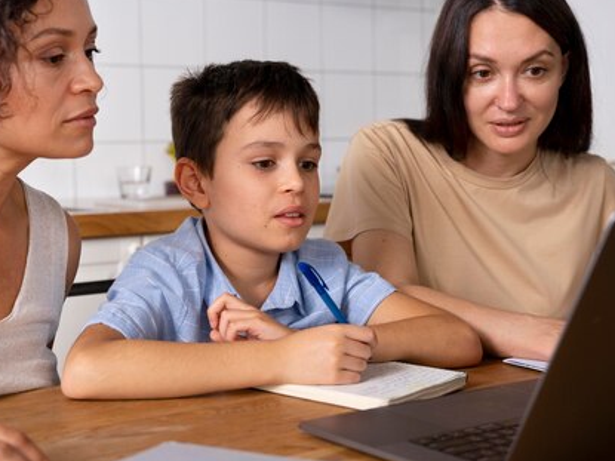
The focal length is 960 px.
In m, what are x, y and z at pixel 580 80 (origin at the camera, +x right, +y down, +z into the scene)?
(0.46, -0.25, 1.62)

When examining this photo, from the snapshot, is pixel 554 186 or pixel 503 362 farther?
pixel 554 186

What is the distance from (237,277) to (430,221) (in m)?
0.44

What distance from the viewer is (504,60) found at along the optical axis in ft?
4.83

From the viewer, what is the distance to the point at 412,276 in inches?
57.4

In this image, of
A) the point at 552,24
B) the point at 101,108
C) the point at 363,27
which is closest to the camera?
the point at 552,24

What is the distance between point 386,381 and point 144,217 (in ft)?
4.32

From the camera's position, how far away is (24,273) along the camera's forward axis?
112 centimetres

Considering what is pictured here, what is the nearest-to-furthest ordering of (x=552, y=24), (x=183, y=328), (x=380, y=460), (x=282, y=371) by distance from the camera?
(x=380, y=460)
(x=282, y=371)
(x=183, y=328)
(x=552, y=24)

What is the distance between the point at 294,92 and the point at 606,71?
2.58m

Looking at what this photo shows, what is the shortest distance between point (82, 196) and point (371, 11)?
1260 millimetres

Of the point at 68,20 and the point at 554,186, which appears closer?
the point at 68,20

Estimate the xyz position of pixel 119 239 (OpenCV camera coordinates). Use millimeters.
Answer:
(-432, 20, 2203)

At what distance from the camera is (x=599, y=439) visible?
0.67 metres

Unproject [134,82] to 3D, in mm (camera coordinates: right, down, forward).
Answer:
(-516, -441, 2847)

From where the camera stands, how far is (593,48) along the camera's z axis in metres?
3.55

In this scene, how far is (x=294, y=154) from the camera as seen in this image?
120 cm

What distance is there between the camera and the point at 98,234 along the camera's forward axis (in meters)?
2.13

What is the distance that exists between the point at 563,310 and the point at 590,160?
29 centimetres

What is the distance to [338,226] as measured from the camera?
156 cm

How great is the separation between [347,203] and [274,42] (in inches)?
66.4

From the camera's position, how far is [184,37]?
2.95m

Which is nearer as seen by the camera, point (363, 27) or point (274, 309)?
point (274, 309)
